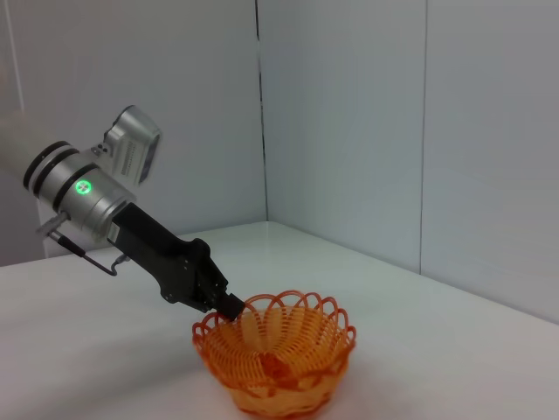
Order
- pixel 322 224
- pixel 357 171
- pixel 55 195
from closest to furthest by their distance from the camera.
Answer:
pixel 55 195 → pixel 357 171 → pixel 322 224

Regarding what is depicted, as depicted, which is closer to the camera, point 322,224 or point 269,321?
point 269,321

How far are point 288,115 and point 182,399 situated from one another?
23.50 inches

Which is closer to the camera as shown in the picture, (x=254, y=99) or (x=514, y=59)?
(x=514, y=59)

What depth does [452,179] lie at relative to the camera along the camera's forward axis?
63.3 centimetres

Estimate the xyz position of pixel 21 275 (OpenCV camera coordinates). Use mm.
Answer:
(-372, 90, 754)

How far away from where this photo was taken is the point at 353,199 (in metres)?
0.80

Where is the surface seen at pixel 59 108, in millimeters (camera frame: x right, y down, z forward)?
(-346, -158, 820)

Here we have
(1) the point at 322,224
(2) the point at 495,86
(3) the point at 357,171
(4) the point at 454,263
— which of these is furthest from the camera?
(1) the point at 322,224

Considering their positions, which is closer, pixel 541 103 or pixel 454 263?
pixel 541 103

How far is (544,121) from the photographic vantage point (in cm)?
52.2

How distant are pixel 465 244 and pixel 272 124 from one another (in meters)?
0.46

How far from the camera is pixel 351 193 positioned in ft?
2.63

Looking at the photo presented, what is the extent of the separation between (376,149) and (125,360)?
433 mm

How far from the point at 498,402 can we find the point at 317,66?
1.884 feet

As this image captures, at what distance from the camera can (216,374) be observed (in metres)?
0.41

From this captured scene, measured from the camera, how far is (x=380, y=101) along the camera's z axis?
28.33 inches

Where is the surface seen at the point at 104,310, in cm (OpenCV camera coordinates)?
(-20.8, 11.4, 61.4)

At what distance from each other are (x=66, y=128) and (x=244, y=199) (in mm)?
336

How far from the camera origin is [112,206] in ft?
1.41

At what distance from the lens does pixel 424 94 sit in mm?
652

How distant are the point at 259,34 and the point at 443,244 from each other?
53.1 centimetres

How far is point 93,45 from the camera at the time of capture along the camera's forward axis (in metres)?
0.83
